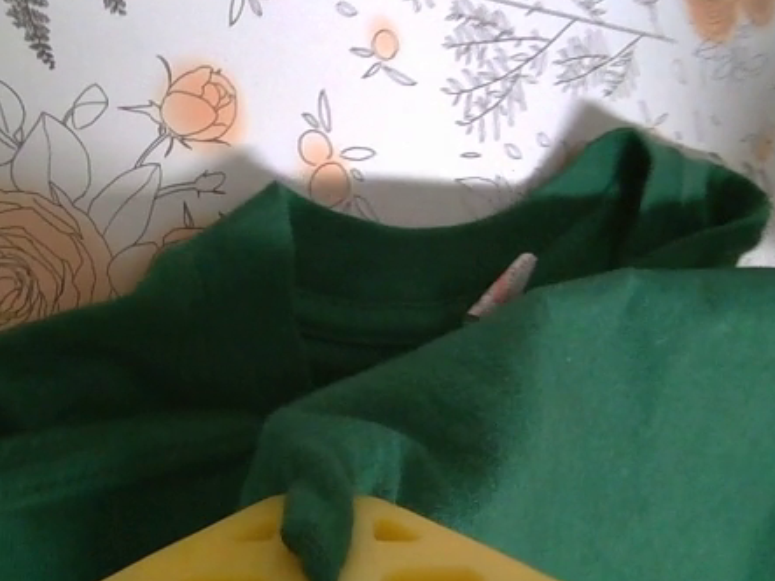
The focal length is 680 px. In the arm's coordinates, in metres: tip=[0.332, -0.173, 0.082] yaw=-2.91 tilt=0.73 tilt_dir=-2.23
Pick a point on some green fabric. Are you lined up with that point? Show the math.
Green fabric: pixel (644, 429)
Where the gripper would land if it went straight down: (174, 453)
Error right in the picture ≈ 0.141 m
Error up in the picture ≈ -0.013 m (measured in the arm's xy plane; from this camera angle, the point appears above the landing spot)
Picture right, in the arm's axes = (cos(yaw), sin(yaw)) = (cos(-2.91), sin(-2.91)) = (-0.973, -0.230)
Picture up, in the arm's axes = (-sin(yaw), cos(yaw)) = (0.230, -0.973)
Move = error right × picture right + error up × picture up = 0.141 × (-0.973, -0.230) + (-0.013) × (0.230, -0.973) = (-0.140, -0.020) m
New position = tip + move = (0.332, -0.173) + (-0.140, -0.020) = (0.192, -0.193) m
Length of the move = √((-0.140)² + (-0.020)²) = 0.141 m
Lined up (within 0.02 m)? 0.141 ≥ 0.02, so no
